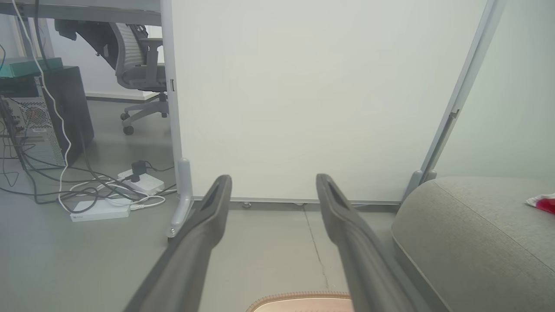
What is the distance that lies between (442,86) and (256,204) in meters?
0.827

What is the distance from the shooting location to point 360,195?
2.922 ft

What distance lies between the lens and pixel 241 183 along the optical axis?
795mm

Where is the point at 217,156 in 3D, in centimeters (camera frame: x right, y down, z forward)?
(-20.1, 2.2, 73.3)

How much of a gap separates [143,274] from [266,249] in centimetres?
35.7

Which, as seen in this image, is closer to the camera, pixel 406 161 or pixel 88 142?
pixel 406 161

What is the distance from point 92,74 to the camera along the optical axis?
2.135 metres

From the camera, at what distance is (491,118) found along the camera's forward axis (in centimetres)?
79.2

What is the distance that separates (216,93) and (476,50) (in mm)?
880

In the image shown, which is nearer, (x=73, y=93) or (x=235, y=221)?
(x=235, y=221)

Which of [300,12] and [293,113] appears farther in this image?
[293,113]

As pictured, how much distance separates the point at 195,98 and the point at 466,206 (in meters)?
0.757

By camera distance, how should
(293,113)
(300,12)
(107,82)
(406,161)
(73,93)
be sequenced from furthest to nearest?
(107,82), (73,93), (406,161), (293,113), (300,12)

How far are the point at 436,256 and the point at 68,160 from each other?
1.520m

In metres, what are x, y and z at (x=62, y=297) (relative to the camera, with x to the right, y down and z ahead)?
(-0.521, 0.361, 0.478)

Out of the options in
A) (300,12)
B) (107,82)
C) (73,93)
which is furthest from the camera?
(107,82)

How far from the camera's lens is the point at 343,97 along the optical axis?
693mm

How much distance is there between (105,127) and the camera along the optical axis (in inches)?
61.93

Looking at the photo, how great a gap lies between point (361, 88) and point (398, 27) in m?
0.201

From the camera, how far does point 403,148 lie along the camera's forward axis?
811mm

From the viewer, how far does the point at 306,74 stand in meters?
0.647

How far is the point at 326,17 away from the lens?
1.912ft

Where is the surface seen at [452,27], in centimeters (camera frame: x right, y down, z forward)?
(55.3, -38.8, 63.3)
